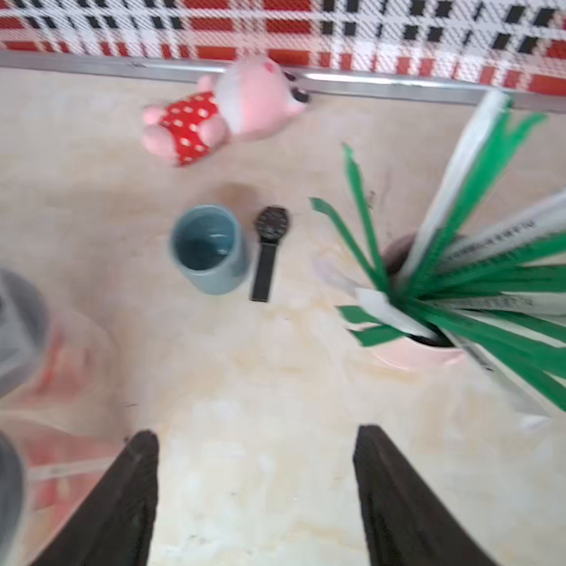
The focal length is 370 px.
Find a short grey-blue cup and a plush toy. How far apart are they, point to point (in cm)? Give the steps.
Short grey-blue cup: pixel (210, 251), depth ≈ 43.7 cm
Plush toy: pixel (243, 104), depth ≈ 42.6 cm
Gap across the image ≈ 16.2 cm
Depth gap = 43.7 − 42.6 = 1.1 cm
Total distance = √(gap across the image² + depth gap²) = √(16.2² + 1.1²) = 16.2 cm
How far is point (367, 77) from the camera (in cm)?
53.2
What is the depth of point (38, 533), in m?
0.233
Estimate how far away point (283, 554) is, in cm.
33.2
